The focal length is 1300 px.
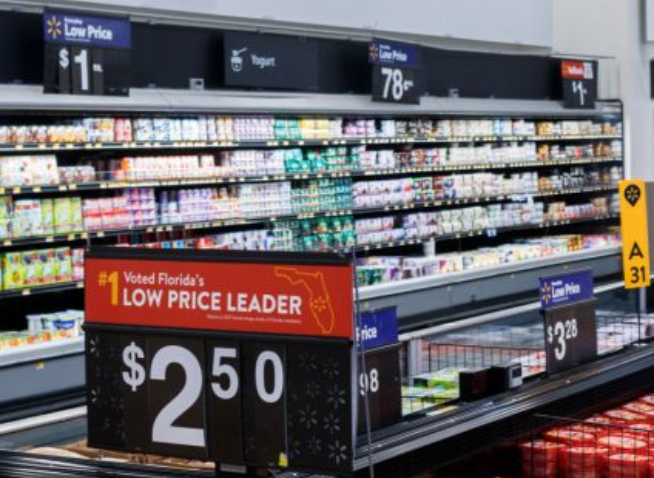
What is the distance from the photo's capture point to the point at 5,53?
26.6 feet

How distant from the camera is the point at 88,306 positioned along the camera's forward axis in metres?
3.16

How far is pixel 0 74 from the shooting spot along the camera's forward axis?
8086 mm

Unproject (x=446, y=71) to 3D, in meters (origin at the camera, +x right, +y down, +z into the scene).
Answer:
(1.16, -1.62, 12.55)

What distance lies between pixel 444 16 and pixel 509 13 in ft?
4.25

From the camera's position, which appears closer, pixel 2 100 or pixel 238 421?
pixel 238 421

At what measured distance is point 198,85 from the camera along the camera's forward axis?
9.56m

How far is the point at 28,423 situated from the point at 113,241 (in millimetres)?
5628

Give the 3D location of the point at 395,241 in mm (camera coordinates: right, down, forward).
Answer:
(620, 21, 11758)

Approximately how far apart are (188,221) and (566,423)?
5483mm

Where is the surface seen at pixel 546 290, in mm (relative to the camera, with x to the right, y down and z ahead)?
(768, 181, 4548)

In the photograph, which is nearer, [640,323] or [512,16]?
[640,323]

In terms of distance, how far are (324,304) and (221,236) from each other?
7001 mm

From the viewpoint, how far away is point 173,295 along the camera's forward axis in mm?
3047

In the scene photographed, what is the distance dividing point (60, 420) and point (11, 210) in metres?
4.57

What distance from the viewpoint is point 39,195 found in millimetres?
9039

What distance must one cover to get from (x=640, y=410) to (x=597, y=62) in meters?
10.8

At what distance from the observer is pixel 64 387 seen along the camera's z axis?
823 centimetres

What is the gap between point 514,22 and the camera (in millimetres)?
14090

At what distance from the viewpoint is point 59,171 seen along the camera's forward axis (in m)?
8.46

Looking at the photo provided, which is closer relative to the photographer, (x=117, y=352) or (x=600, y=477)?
(x=117, y=352)

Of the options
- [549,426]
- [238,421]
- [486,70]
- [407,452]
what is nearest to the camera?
[238,421]

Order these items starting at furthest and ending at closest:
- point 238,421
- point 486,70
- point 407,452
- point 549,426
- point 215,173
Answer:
1. point 486,70
2. point 215,173
3. point 549,426
4. point 407,452
5. point 238,421
